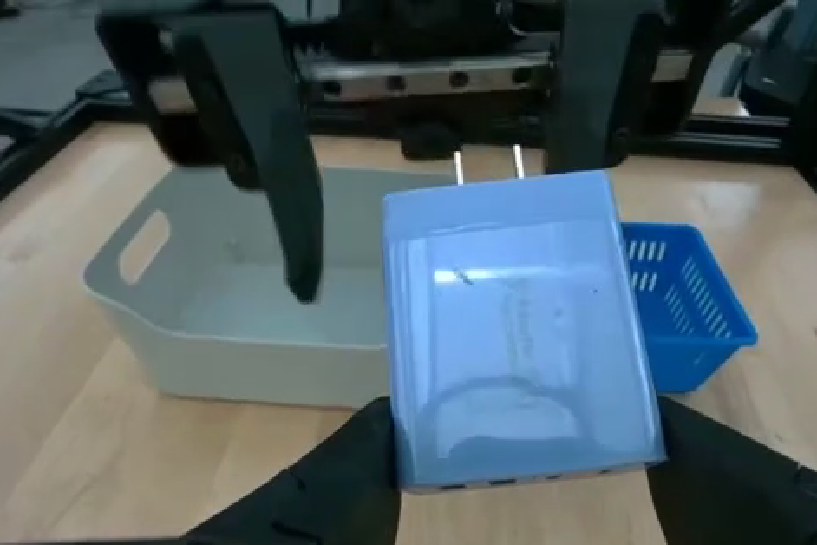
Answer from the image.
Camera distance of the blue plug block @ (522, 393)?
~9.7 cm
